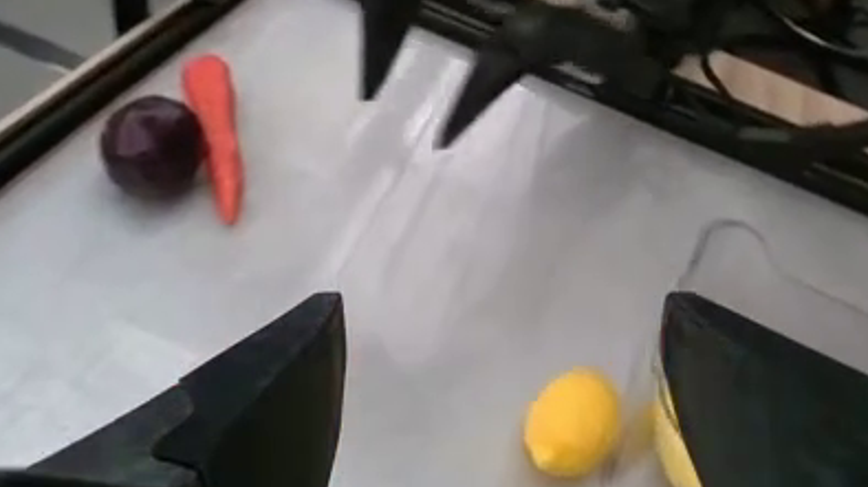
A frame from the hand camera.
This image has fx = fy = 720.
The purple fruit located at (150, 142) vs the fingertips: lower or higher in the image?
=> Higher
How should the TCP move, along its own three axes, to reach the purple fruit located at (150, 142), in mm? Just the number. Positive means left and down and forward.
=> [+194, +61, +341]
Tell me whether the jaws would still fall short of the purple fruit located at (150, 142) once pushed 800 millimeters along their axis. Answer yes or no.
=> No
